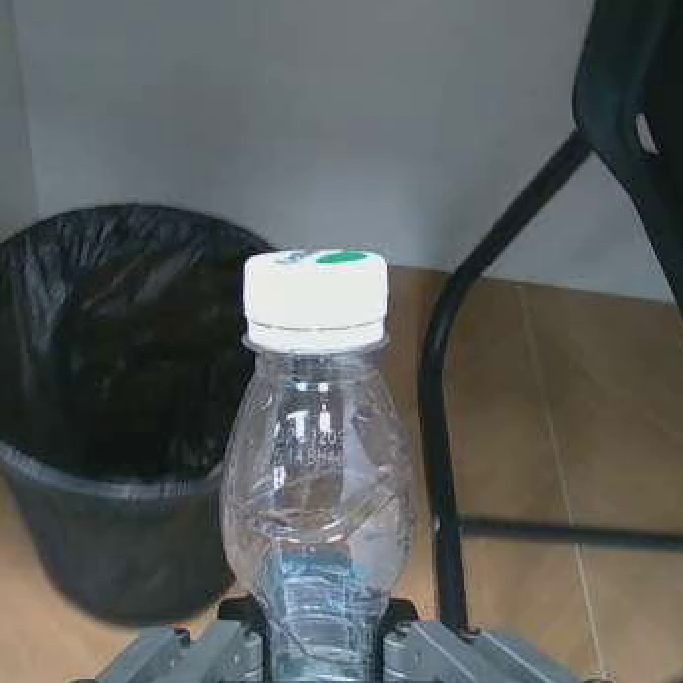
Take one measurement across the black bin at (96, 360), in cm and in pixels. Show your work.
Real size ≈ 29.9 cm
Edges: (69, 597), (115, 207)
Size in pixels = √((115 - 69)² + (597 - 207)²) = 393 px
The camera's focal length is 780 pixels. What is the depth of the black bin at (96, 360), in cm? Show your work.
Distance = focal length × real size / size in pixels = 780 × 29.9 / 393 = 59.3 cm
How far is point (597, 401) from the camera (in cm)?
87.4
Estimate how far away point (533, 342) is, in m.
0.914
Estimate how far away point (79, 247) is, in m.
0.564
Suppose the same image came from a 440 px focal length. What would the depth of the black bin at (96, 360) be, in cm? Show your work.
Distance = focal length × real size / size in pixels = 440 × 29.9 / 393 = 33.5 cm
